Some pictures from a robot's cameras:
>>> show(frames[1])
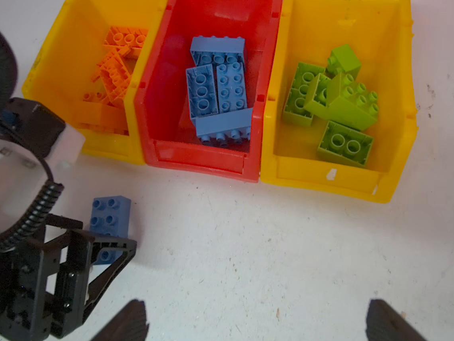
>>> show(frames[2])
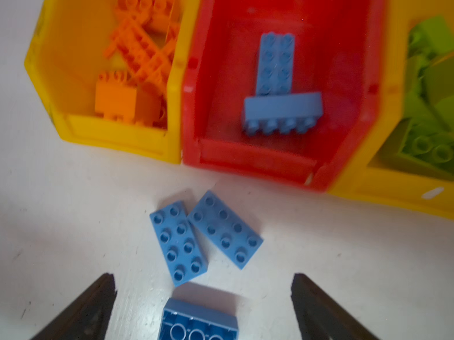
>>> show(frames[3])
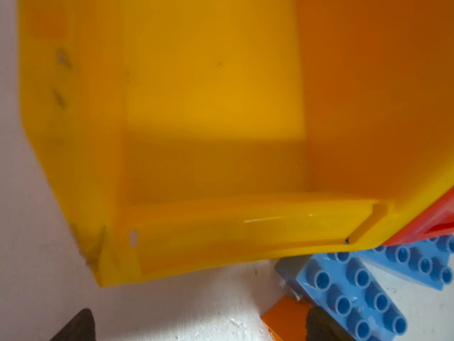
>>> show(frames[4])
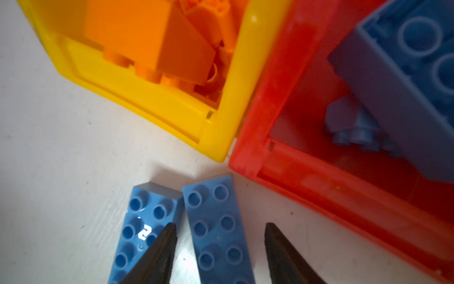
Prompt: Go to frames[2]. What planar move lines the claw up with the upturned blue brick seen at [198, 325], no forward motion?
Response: 0.2 in left; 3.9 in down

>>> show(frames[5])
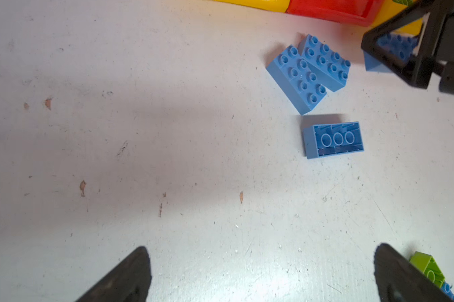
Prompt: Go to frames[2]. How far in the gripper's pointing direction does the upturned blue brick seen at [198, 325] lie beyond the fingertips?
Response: 1.4 in

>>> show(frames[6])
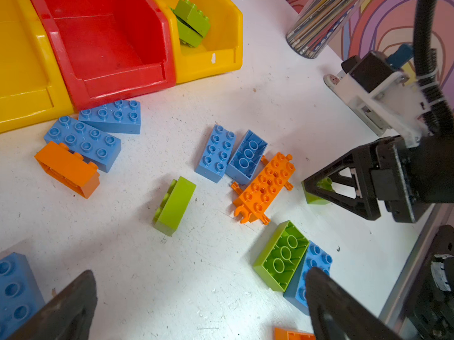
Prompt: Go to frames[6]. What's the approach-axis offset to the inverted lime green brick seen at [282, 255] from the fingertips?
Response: 3.6 in

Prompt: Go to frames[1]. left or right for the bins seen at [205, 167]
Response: Left

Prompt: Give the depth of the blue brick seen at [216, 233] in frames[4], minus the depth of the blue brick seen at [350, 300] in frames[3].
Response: -1.0 in

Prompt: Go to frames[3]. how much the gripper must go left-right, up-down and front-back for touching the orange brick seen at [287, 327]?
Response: 1.7 in right; 0.8 in down; 0.5 in forward

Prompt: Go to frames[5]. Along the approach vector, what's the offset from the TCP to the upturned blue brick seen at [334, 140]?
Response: 5.8 in

